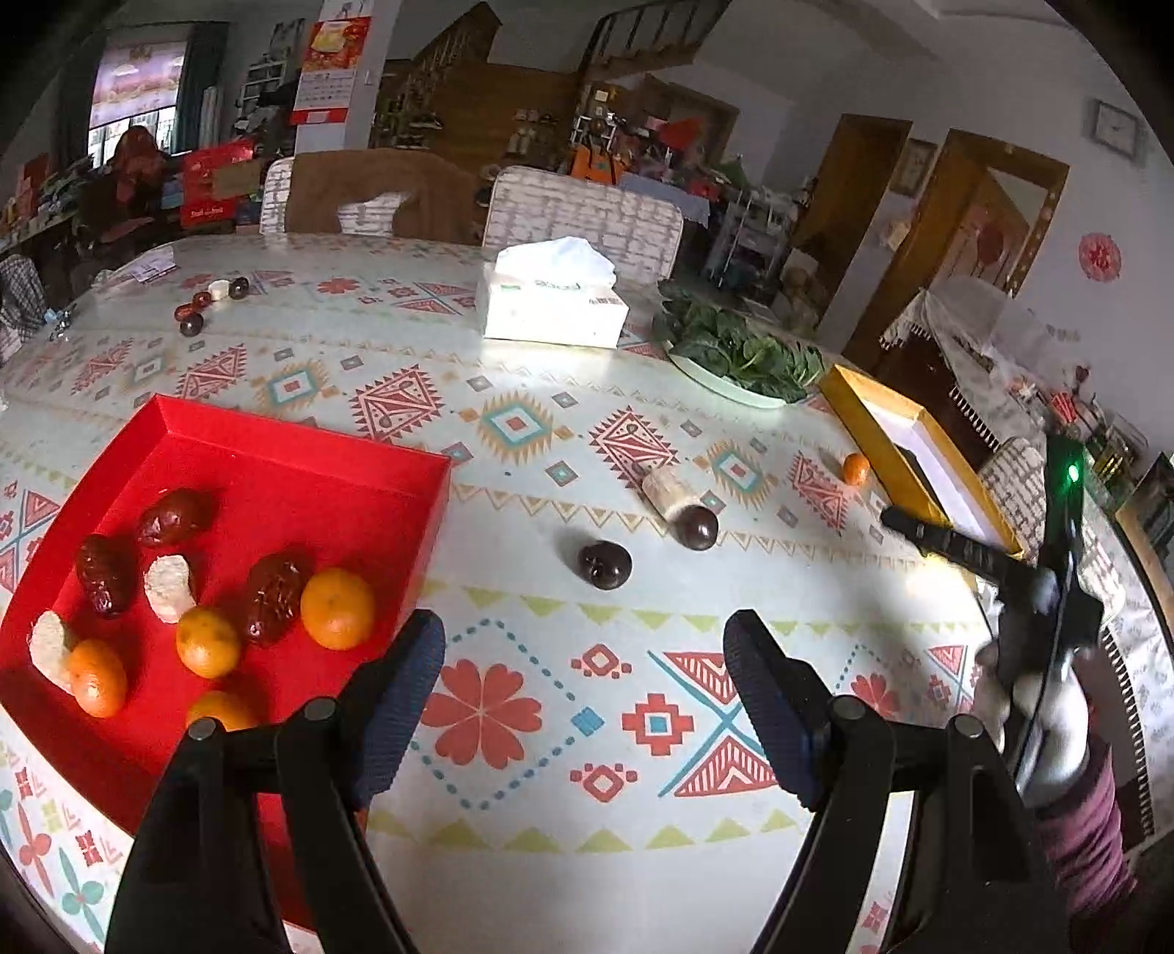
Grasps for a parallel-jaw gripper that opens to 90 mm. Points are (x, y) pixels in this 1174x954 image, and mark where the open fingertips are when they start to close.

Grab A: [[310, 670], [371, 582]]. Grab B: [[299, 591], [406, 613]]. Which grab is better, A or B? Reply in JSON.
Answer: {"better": "A", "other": "blocked"}

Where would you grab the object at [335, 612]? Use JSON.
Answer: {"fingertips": [[323, 683], [362, 573]]}

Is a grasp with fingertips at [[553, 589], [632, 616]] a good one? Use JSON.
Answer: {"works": false, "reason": "misses"}

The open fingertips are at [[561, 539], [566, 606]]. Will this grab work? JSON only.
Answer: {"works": false, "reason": "slips"}

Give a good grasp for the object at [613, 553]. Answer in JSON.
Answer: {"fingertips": [[594, 531], [606, 625]]}

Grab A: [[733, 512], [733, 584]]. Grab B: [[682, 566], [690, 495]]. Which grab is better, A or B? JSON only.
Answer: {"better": "B", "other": "misses"}

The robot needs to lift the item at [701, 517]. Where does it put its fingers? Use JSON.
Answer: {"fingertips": [[614, 504], [738, 543]]}

